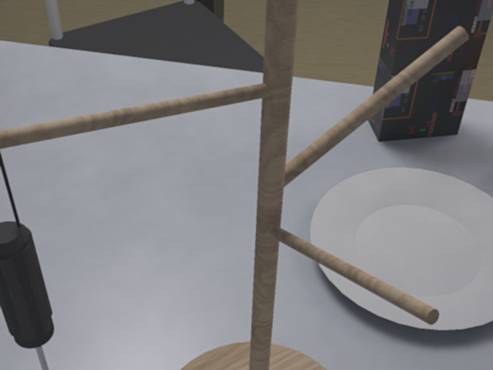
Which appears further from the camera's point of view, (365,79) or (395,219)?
(365,79)

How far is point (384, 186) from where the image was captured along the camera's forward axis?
2.333ft

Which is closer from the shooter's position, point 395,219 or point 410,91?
point 395,219

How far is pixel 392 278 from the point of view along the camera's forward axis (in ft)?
2.067

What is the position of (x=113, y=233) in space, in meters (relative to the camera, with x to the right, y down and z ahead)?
(-0.127, 0.047, 0.668)

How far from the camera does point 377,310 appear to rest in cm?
59.0

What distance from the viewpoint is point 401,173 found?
72.2 cm

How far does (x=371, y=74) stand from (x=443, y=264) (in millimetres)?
1950

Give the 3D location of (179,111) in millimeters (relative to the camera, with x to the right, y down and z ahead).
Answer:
(-27, -30, 283)

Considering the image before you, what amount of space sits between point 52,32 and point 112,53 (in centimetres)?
16.8

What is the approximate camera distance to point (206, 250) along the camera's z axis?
2.151 ft

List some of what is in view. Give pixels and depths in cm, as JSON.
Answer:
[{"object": "plate", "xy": [412, 243], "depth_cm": 66.3}]

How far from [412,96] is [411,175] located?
8.8 centimetres

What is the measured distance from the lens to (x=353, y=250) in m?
0.652

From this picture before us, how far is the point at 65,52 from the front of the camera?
0.906 m

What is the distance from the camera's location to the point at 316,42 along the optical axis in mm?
2673

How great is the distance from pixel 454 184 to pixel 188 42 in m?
1.177

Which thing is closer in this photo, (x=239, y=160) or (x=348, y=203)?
(x=348, y=203)
